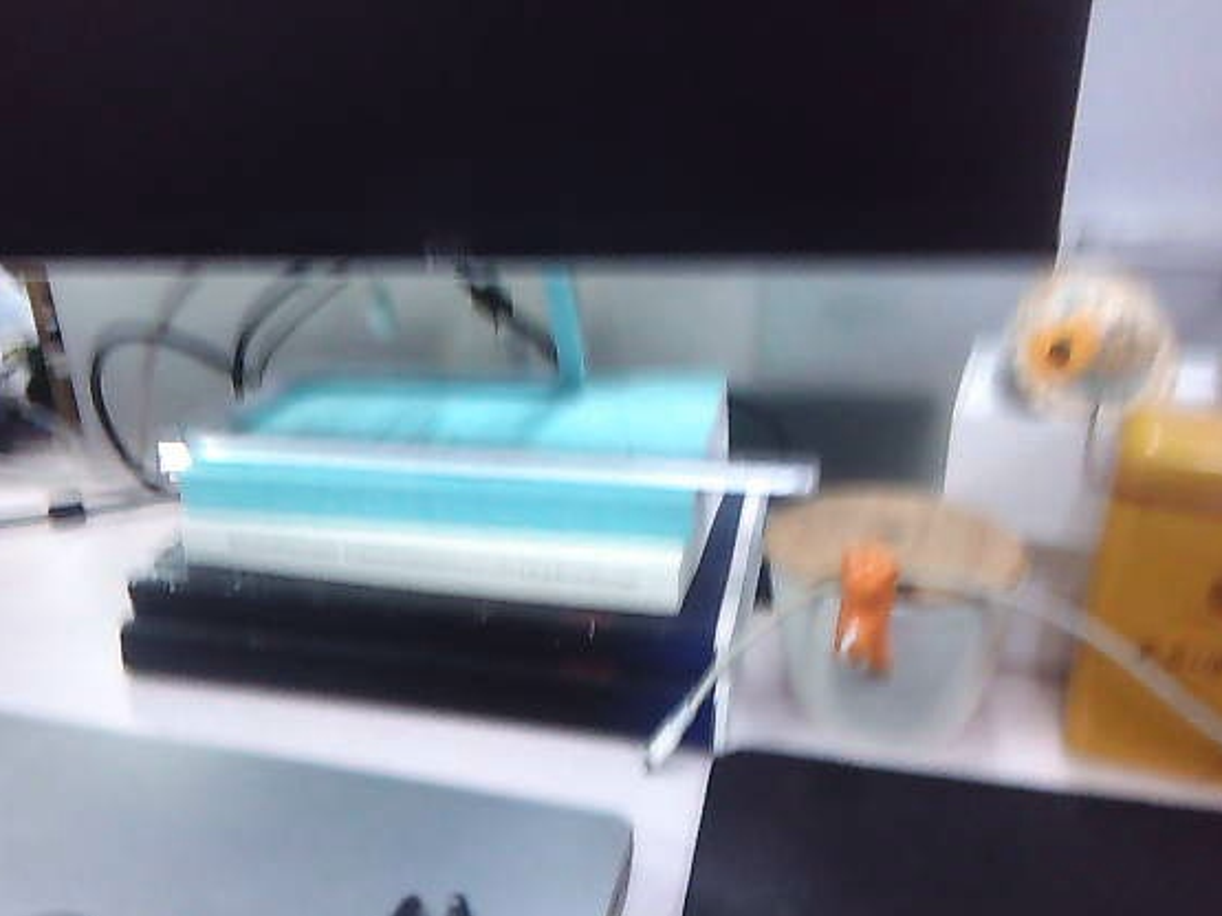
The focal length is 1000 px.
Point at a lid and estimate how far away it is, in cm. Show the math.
Position in the image: (936, 538)
Opposite edges: (767, 529), (1020, 541)
Size in the image = sqrt((1020 - 767)**2 + (541 - 529)**2) = 253 px
Real size ~ 10.2 cm
Distance = focal length * real size / size in the image = 1000 * 10.2 / 253 = 40.3 cm
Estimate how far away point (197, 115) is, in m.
0.477
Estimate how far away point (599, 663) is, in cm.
43.4
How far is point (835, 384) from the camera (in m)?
0.632
